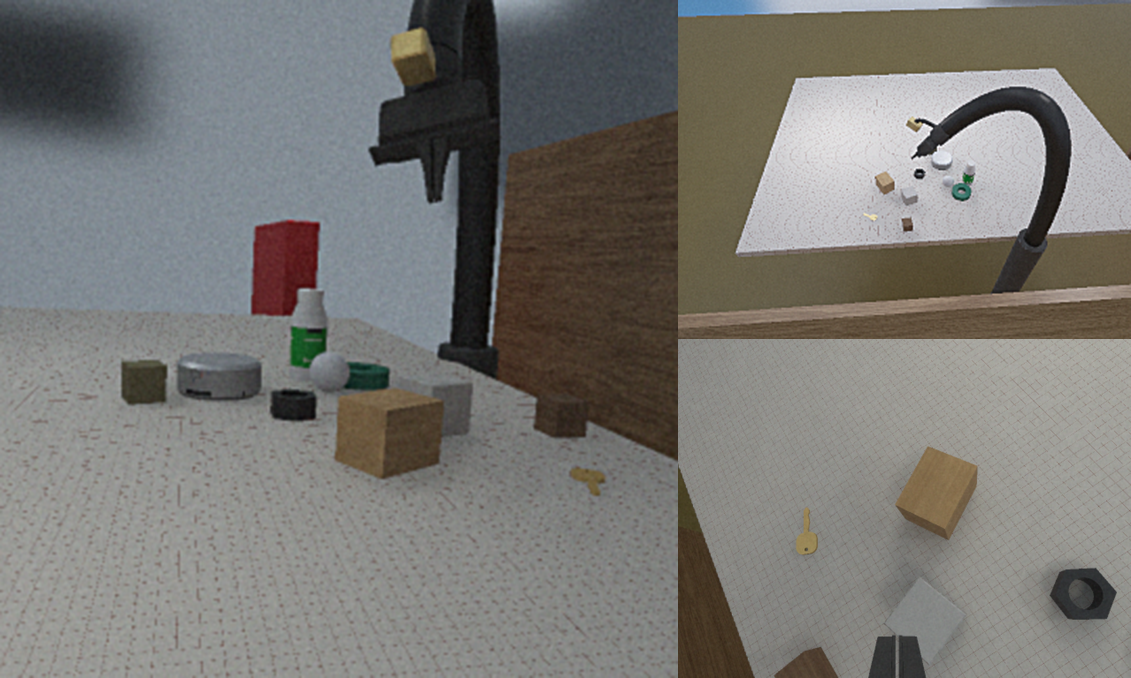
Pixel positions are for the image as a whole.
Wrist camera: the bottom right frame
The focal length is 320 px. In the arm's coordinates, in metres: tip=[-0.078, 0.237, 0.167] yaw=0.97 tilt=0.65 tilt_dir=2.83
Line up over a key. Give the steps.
Key: pixel (806, 536)
Going straight down, the gripper lands at: (941, 621)
Offset right in the picture: about -0.139 m
Offset up in the picture: about 0.081 m
Picture right, in the arm's axes = (cos(yaw), sin(yaw)) = (cos(0.97), sin(0.97)) = (0.565, 0.825)
Picture up, in the arm's axes = (-sin(yaw), cos(yaw)) = (-0.825, 0.565)
Move = offset right * picture right + offset up * picture up = -0.139 * (0.565, 0.825) + 0.081 * (-0.825, 0.565) = (-0.145, -0.069) m
Target = tip + move = (-0.078, 0.237) + (-0.145, -0.069) = (-0.223, 0.168) m
Length of the move = sqrt((-0.145)^2 + (-0.069)^2) = 0.161 m
Already lined up (within 0.02 m)? 0.161 >= 0.02, so no
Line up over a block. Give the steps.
Block: pixel (925, 618)
Going straight down, the gripper lands at: (941, 621)
Offset right in the picture: about -0.011 m
Offset up in the picture: about 0.002 m
Picture right, in the arm's axes = (cos(yaw), sin(yaw)) = (cos(0.97), sin(0.97)) = (0.565, 0.825)
Picture up, in the arm's axes = (-sin(yaw), cos(yaw)) = (-0.825, 0.565)
Move = offset right * picture right + offset up * picture up = -0.011 * (0.565, 0.825) + 0.002 * (-0.825, 0.565) = (-0.008, -0.008) m
Target = tip + move = (-0.078, 0.237) + (-0.008, -0.008) = (-0.086, 0.229) m
Length of the move = sqrt((-0.008)^2 + (-0.008)^2) = 0.011 m
Already lined up (within 0.02 m)? 0.011 < 0.02, so yes
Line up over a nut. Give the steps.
Nut: pixel (1097, 588)
Going straight down, the gripper lands at: (941, 621)
Offset right in the picture: about 0.123 m
Offset up in the picture: about 0.024 m
Picture right, in the arm's axes = (cos(yaw), sin(yaw)) = (cos(0.97), sin(0.97)) = (0.565, 0.825)
Picture up, in the arm's axes = (-sin(yaw), cos(yaw)) = (-0.825, 0.565)
Move = offset right * picture right + offset up * picture up = 0.123 * (0.565, 0.825) + 0.024 * (-0.825, 0.565) = (0.050, 0.115) m
Target = tip + move = (-0.078, 0.237) + (0.050, 0.115) = (-0.028, 0.352) m
Length of the move = sqrt(0.050^2 + 0.115^2) = 0.125 m
Already lined up (within 0.02 m)? 0.125 >= 0.02, so no
